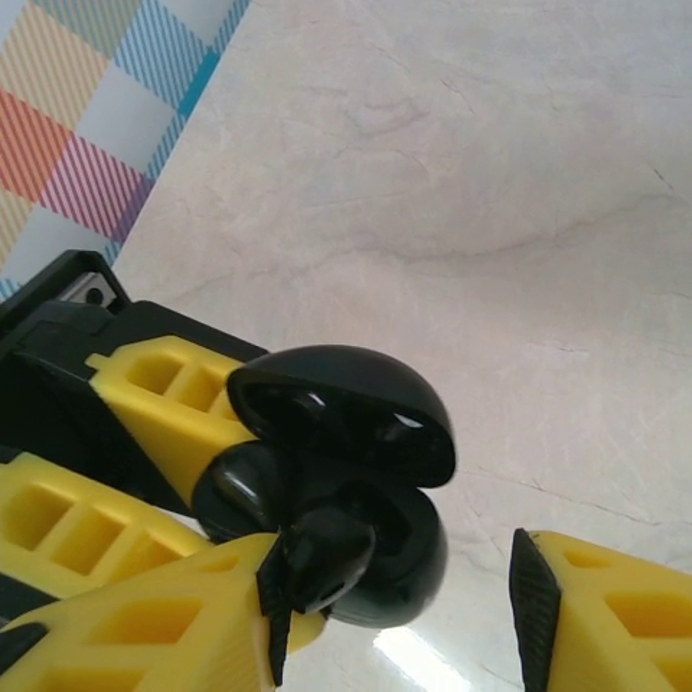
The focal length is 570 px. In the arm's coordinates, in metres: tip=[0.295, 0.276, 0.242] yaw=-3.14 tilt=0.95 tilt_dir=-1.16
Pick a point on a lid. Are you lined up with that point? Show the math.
Lid: pixel (351, 404)
Going straight down, the gripper lands at: (400, 561)
Error right in the image: about -0.006 m
Error up in the image: about 0.026 m
Image right, in the arm's axes = (cos(yaw), sin(yaw)) = (cos(-3.14), sin(-3.14)) = (-1.000, -0.002)
Image up, in the arm's axes = (-sin(yaw), cos(yaw)) = (0.002, -1.000)
Move = error right * image right + error up * image up = -0.006 * (-1.000, -0.002) + 0.026 * (0.002, -1.000) = (0.006, -0.026) m
Target = tip + move = (0.295, 0.276) + (0.006, -0.026) = (0.301, 0.250) m
Length of the move = sqrt(0.006^2 + (-0.026)^2) = 0.027 m
Lined up (within 0.02 m)? 0.027 >= 0.02, so no
